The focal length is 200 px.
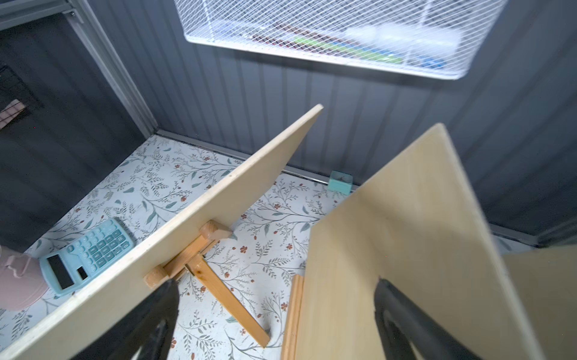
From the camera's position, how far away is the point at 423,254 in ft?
0.57

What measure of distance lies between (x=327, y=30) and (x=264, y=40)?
3.67 inches

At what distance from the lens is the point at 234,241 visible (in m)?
0.49

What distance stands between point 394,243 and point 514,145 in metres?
0.36

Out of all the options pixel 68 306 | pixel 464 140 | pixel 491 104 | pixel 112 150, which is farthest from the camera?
pixel 112 150

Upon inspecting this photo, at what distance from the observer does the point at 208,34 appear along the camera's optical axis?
0.32 m

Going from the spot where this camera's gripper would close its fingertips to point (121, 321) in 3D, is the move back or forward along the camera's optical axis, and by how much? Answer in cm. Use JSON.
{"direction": "back", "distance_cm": 3.3}

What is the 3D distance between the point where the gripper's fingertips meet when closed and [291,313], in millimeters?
301

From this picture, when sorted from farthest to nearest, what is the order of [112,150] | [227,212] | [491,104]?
1. [112,150]
2. [491,104]
3. [227,212]

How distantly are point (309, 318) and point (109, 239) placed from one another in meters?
0.49

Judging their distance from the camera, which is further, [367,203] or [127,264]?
[367,203]

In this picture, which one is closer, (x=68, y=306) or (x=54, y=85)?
(x=68, y=306)

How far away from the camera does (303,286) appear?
375mm

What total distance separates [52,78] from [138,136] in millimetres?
267

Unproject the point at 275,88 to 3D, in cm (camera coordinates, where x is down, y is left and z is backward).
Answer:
(-19.0, 0.9, -46.4)

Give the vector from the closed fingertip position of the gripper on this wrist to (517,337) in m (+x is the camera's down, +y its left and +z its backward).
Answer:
(0.029, -0.127, -0.013)

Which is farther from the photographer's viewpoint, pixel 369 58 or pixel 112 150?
pixel 112 150

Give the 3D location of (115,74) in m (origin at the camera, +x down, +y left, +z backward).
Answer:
(-0.289, 0.495, -0.609)

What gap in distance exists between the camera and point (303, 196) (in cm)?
55.3

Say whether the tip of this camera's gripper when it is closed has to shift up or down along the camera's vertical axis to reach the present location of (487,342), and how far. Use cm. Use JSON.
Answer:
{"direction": "down", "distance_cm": 3.9}

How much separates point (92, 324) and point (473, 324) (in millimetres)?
292

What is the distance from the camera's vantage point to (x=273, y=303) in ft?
1.34

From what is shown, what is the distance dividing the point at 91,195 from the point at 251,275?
0.53m

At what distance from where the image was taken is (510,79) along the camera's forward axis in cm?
30.3

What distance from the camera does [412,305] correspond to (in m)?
0.08

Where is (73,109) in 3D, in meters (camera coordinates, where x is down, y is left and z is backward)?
(-0.171, 0.564, -0.552)

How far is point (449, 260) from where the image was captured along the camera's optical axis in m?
0.15
